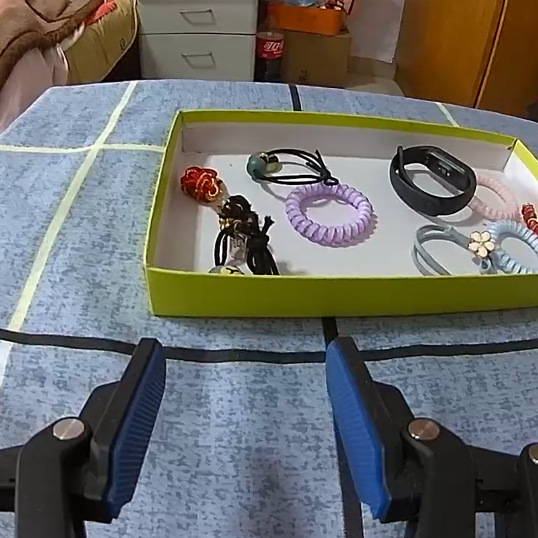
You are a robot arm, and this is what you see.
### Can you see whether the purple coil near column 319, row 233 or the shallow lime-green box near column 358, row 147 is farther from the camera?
The shallow lime-green box.

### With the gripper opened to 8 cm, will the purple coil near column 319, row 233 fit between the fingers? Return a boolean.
True

